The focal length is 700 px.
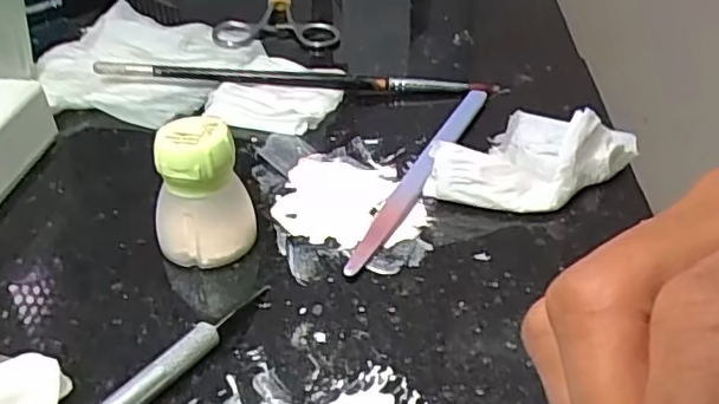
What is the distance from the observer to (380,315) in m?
0.215

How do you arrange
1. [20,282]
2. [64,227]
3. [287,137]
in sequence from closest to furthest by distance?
[20,282]
[64,227]
[287,137]

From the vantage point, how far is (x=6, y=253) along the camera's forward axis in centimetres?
23.8

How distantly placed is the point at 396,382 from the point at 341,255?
56 mm

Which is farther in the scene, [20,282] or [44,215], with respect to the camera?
[44,215]

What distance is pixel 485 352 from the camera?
0.666 feet

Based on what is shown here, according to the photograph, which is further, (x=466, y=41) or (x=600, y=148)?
(x=466, y=41)

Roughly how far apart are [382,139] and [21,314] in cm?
15.4

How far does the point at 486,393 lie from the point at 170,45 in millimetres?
264

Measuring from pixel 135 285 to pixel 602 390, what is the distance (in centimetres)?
15.6

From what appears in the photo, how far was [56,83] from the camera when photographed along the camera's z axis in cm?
33.1

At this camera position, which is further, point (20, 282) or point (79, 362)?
point (20, 282)

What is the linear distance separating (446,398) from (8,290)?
0.142m

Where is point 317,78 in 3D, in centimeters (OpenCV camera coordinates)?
(-2.0, -5.9, 33.3)

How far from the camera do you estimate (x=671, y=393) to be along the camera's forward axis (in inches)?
4.16

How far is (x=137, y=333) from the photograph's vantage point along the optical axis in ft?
0.686

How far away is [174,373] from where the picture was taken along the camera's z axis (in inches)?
7.48

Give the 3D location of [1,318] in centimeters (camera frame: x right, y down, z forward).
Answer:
(-11.0, 3.6, 21.4)

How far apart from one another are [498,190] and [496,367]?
7.7cm

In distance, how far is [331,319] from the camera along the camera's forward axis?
0.214 m

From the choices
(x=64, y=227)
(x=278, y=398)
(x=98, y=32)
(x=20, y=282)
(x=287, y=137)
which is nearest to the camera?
(x=278, y=398)

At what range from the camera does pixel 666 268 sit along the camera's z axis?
0.126 meters

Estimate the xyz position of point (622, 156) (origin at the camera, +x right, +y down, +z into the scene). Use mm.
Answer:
(102, -18, 272)
